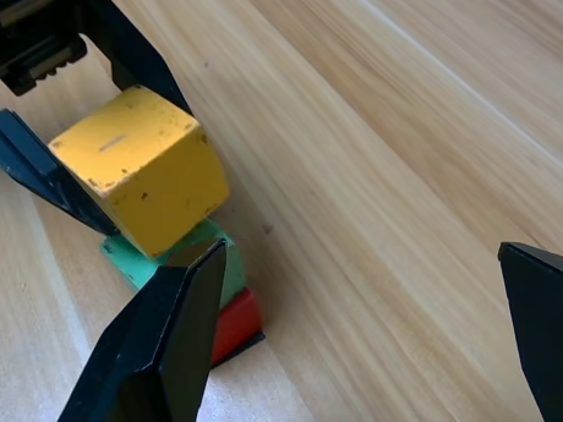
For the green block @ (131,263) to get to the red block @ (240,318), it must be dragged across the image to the right.
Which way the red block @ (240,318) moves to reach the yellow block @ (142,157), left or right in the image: left.
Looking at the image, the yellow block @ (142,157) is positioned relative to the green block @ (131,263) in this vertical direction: up.
